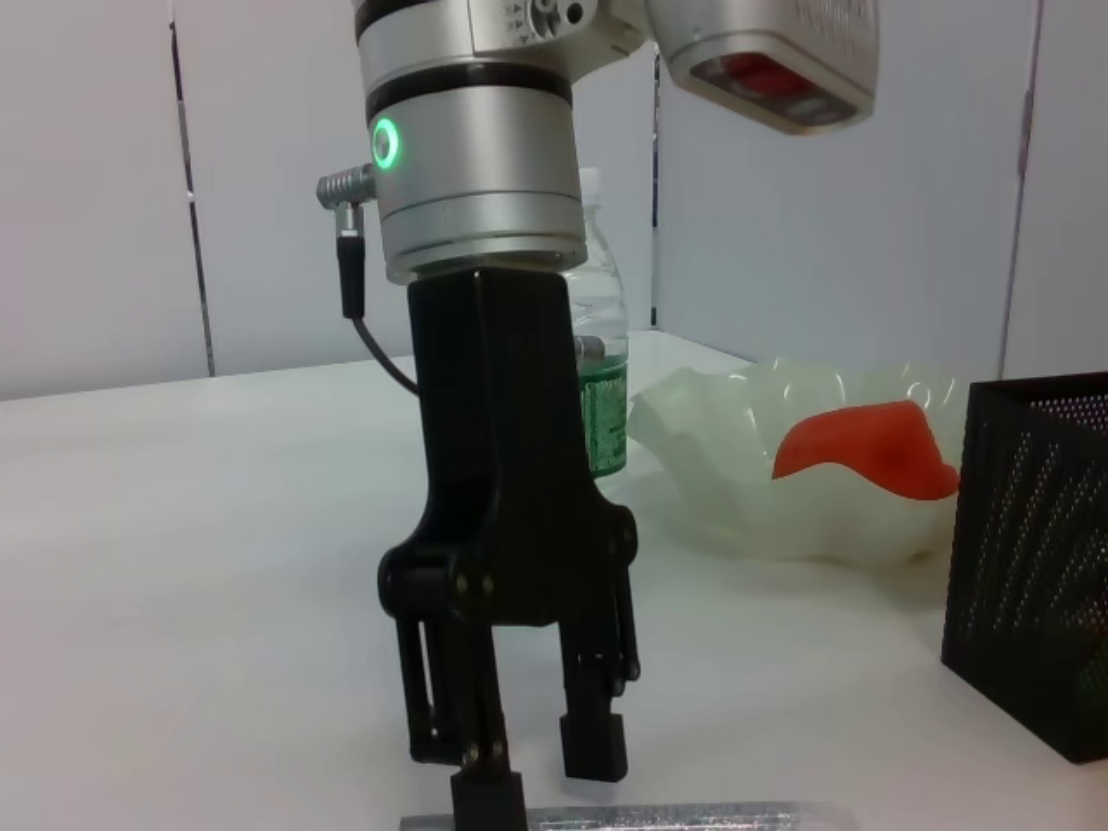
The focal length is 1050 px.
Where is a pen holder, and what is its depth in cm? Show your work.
Position in the image: (1025, 639)
Edge pixels: (1024, 381), (1024, 724)
Span in pixels = 724 − 381 = 343 px
Actual span ≈ 11.9 cm
Depth = focal length × actual span / span in pixels = 1050 × 11.9 / 343 = 36.4 cm
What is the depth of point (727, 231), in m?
0.885
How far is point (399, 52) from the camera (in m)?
0.258
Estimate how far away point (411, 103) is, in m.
0.259
